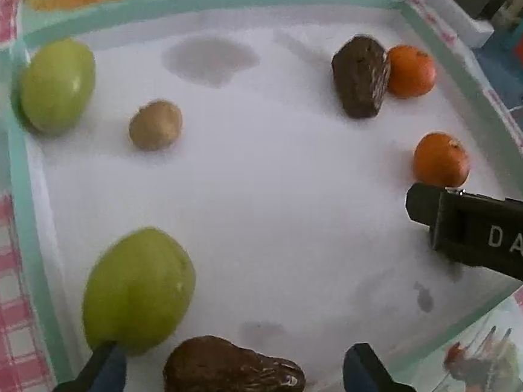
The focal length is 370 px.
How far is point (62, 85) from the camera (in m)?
0.150
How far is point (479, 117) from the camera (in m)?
0.216
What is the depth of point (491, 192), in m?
0.212
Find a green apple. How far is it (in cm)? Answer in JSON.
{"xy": [139, 289], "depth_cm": 12.3}
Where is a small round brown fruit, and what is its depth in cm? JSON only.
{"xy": [156, 126], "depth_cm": 16.5}
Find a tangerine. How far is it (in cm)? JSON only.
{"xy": [441, 161], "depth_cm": 17.9}
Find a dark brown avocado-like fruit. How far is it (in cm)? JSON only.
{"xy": [216, 379], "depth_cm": 12.5}
